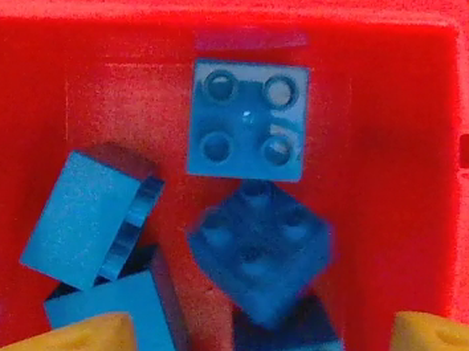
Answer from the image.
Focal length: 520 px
Looking at the image, the blue lego seen at (x=248, y=106) is positioned relative to the red tray seen at (x=460, y=220) in this vertical direction: up.
Moving the blue lego seen at (x=248, y=106) over to the red tray seen at (x=460, y=220) requires a horizontal shift in the frame to the right.
